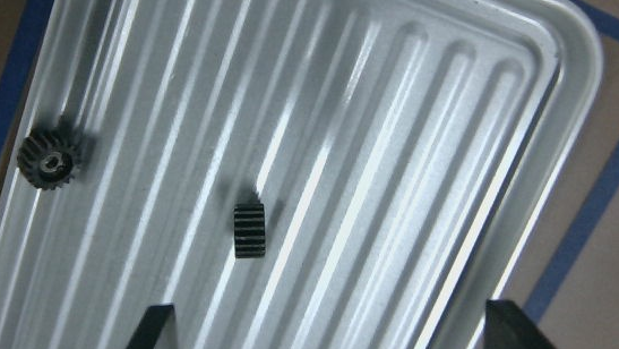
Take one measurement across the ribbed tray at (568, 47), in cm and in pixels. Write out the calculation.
Physical span ≈ 20.6 cm
Opposite edges: (23, 111), (520, 251)
Apparent span = √((520 − 23)² + (251 − 111)²) = 516 px
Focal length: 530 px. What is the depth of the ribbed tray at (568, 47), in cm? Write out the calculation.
Distance from the camera = focal length × physical span ÷ apparent span = 530 × 20.6 ÷ 516 = 21.2 cm
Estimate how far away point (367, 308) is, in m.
0.226
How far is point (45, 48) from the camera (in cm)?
19.9
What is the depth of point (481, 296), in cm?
22.3
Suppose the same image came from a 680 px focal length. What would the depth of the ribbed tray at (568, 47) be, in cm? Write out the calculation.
Distance from the camera = focal length × physical span ÷ apparent span = 680 × 20.6 ÷ 516 = 27.1 cm
